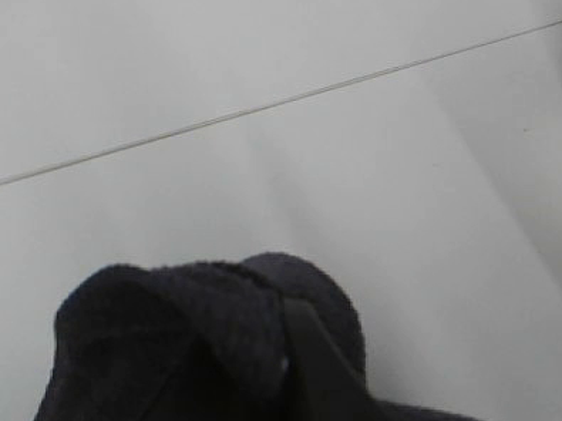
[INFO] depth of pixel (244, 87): 0.56 metres
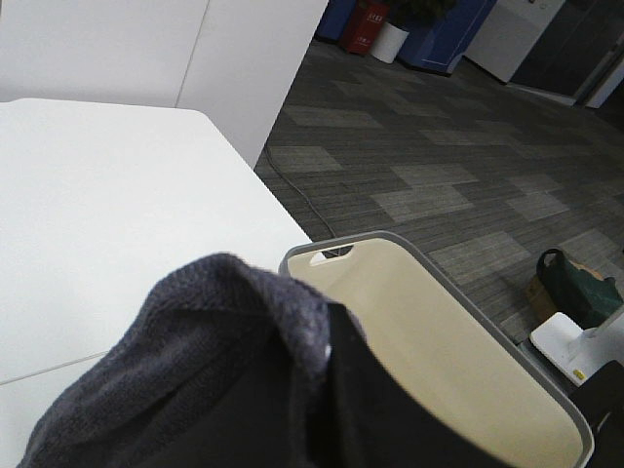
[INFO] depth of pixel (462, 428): 0.65 metres
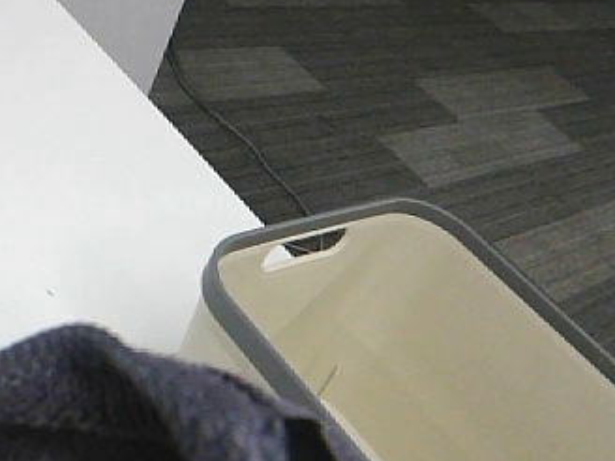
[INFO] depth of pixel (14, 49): 1.05 metres
